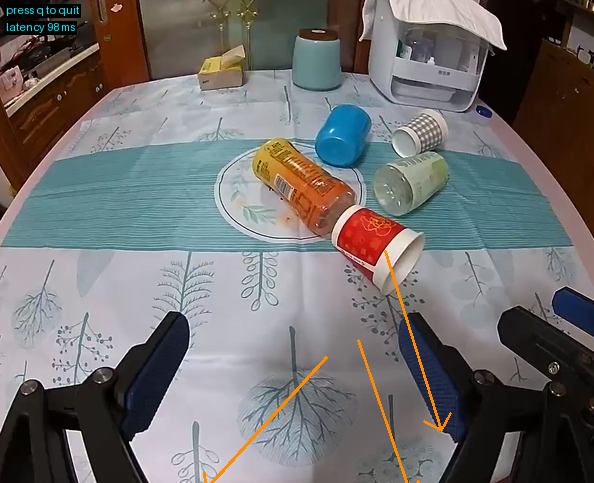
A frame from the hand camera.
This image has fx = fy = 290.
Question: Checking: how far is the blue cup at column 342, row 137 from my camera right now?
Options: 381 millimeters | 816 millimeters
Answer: 381 millimeters

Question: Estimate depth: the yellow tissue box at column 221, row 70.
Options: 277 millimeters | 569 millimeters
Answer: 569 millimeters

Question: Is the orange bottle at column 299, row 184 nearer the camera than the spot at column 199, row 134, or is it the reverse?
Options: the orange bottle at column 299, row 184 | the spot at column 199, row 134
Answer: the orange bottle at column 299, row 184

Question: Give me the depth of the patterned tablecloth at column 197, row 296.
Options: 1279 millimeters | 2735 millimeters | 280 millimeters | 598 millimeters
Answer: 280 millimeters

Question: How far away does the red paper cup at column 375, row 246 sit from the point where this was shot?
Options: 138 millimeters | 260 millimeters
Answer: 260 millimeters

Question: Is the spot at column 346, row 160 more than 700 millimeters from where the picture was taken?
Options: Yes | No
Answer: No

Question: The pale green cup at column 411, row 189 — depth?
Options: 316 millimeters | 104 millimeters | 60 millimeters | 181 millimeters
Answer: 316 millimeters

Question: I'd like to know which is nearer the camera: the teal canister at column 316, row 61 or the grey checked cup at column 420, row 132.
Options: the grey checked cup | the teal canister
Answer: the grey checked cup

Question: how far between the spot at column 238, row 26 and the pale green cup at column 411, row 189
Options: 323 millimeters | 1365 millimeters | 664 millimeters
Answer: 664 millimeters

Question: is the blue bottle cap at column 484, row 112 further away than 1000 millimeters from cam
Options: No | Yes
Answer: No

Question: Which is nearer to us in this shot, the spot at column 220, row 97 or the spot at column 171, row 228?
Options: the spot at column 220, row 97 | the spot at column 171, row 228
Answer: the spot at column 171, row 228

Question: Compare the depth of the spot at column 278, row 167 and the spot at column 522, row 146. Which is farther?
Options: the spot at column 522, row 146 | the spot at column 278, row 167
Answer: the spot at column 522, row 146

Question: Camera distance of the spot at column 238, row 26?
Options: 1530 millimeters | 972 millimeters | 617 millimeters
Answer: 617 millimeters

